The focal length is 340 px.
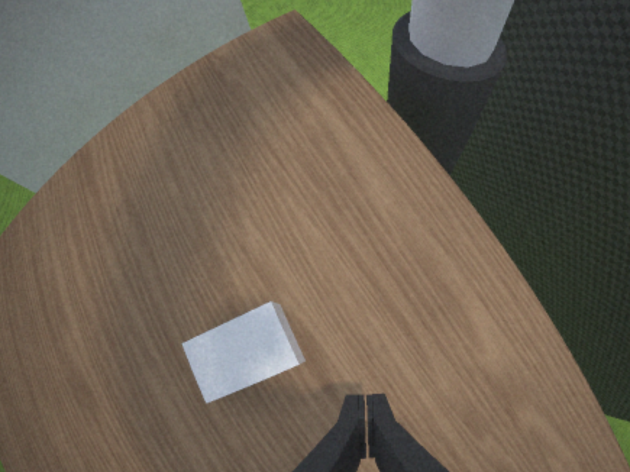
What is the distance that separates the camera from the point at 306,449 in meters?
0.173

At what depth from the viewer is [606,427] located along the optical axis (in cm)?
14.2

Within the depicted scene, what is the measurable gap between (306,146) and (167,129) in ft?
0.386

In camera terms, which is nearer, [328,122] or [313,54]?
[328,122]

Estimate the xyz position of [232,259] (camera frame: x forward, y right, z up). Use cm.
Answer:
(21.1, -5.2, -1.4)

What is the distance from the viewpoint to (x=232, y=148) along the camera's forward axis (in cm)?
23.4

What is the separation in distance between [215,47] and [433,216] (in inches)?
21.34

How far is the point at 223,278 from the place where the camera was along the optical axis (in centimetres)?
20.8

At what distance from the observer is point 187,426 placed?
18.6cm

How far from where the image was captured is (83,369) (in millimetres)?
207

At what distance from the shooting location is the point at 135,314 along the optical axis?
0.211 m

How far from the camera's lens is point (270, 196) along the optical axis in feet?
0.717

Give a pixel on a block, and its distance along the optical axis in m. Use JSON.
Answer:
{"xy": [242, 352], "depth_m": 0.175}

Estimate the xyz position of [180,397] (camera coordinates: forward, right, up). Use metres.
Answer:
(0.192, -0.089, -0.100)

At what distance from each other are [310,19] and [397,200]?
1547mm

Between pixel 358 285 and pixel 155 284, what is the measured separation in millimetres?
135
